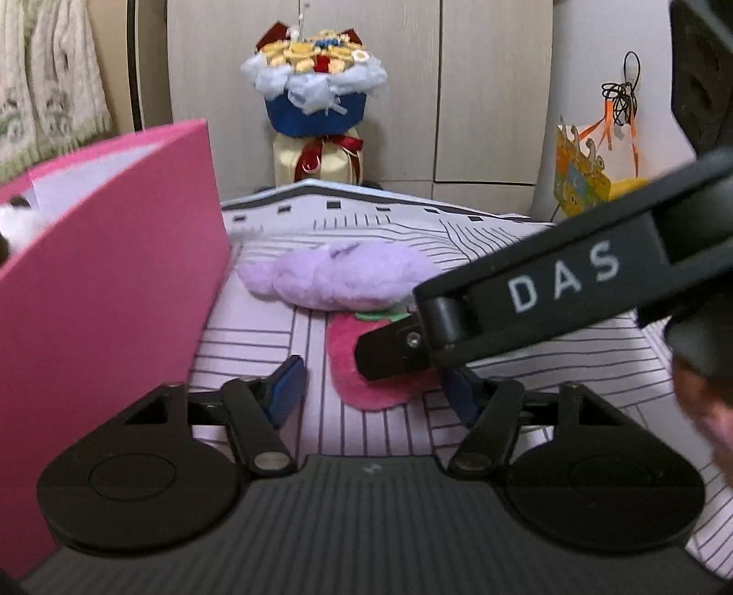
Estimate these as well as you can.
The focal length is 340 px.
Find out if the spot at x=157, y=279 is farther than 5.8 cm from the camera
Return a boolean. true
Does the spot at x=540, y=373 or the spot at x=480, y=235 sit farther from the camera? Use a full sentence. Between the spot at x=540, y=373 and the spot at x=480, y=235, the more distant from the lens is the spot at x=480, y=235.
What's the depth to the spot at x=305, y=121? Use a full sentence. The distance between the camera and the spot at x=305, y=121 comes out to 57.1 cm.
